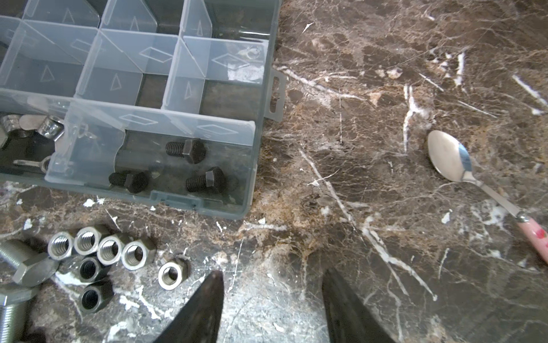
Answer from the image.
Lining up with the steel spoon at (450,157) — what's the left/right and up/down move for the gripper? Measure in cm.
right by 17.0 cm and up by 1.5 cm

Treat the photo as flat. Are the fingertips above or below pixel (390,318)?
above

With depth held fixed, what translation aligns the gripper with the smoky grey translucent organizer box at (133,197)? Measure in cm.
left by 10.2 cm and up by 0.6 cm

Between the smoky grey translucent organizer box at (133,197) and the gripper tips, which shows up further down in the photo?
the gripper tips

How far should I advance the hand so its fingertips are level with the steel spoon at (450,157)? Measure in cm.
approx. 10.5 cm

